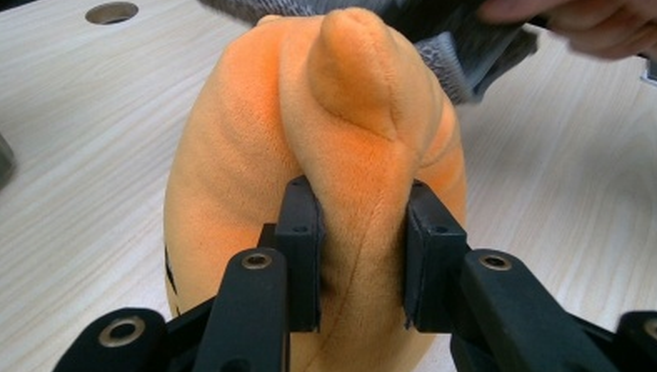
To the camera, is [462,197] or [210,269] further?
[462,197]

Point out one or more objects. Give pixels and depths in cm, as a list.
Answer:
- plush (245, 155): 10.5 cm

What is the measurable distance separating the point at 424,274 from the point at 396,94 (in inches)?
1.64

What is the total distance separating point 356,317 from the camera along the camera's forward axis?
88 millimetres

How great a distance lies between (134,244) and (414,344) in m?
0.157

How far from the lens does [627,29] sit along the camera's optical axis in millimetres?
167

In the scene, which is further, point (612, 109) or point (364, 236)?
point (612, 109)

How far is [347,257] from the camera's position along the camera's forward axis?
0.088 metres

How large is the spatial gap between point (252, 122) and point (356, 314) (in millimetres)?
59

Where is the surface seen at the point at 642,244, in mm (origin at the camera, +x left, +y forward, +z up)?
(-178, 206, -33)

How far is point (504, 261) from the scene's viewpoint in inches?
2.80

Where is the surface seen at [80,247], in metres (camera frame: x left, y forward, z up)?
(0.132, 0.189, -0.033)

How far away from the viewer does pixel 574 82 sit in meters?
0.310

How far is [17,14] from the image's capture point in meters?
0.351

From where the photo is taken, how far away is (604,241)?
206 millimetres

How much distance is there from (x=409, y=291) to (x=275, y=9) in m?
0.149

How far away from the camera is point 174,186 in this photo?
4.92 inches

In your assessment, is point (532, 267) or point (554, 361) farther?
point (532, 267)
